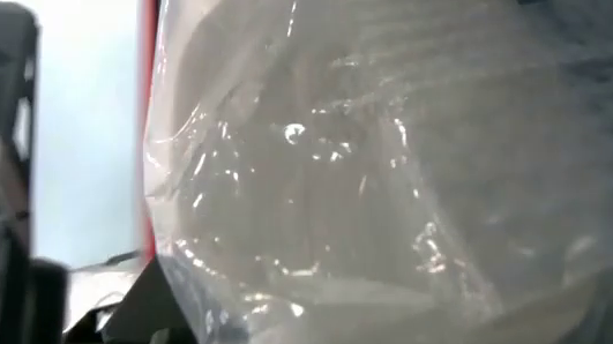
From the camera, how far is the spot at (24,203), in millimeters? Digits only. 413
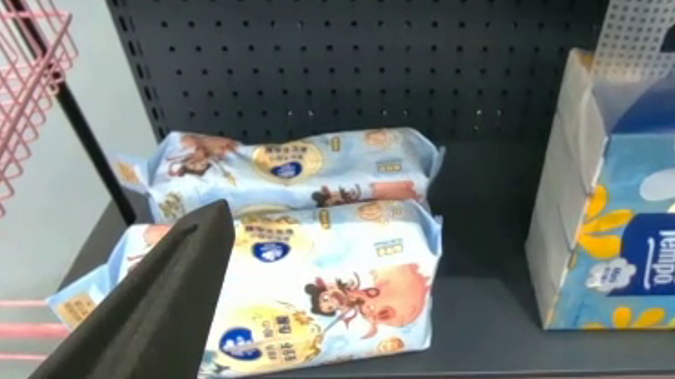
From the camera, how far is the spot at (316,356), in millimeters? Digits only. 424
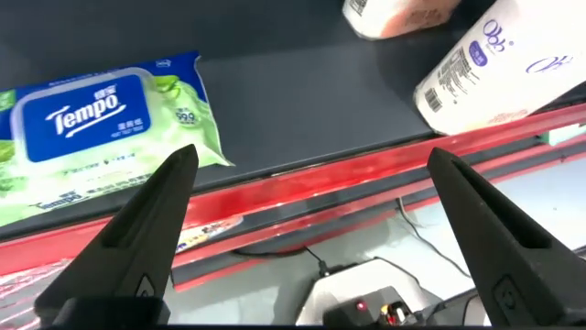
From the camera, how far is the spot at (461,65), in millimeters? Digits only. 294
